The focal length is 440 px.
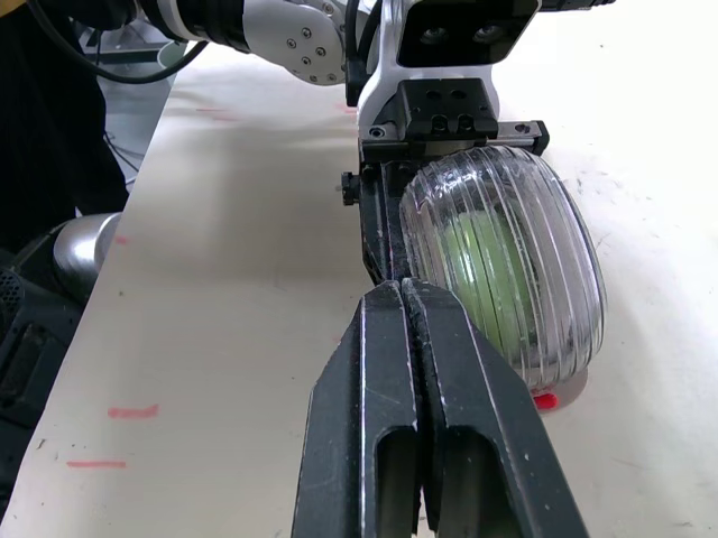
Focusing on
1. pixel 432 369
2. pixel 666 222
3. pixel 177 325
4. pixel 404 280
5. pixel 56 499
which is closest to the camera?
pixel 432 369

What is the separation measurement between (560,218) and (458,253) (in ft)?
0.085

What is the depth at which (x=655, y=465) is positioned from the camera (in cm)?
17.7

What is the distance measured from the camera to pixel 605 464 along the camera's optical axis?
17.6 cm

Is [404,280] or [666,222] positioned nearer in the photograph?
[404,280]

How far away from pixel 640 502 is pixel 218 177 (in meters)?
0.261

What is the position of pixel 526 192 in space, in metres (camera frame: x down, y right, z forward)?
(-0.019, 0.041, 0.108)

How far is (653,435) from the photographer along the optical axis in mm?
184

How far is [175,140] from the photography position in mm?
281

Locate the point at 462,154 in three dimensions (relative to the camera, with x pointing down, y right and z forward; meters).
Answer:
(-0.033, 0.029, 0.123)

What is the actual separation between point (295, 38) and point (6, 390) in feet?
0.882

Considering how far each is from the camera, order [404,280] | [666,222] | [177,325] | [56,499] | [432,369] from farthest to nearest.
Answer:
[666,222] → [177,325] → [56,499] → [404,280] → [432,369]

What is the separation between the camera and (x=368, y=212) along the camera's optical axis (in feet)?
0.507

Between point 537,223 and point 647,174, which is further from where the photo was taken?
point 647,174

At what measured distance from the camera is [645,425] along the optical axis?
7.35 inches

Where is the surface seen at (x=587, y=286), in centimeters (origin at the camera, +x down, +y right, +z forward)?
(0.4, 5.3, 10.2)

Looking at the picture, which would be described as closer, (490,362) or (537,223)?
(490,362)

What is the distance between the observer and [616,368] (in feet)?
0.662

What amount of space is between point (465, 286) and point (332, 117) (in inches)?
9.03

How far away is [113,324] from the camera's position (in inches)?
7.93

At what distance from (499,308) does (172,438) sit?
0.465ft

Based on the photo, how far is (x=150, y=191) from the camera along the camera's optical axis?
253 mm

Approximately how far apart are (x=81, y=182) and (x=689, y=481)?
3.116ft
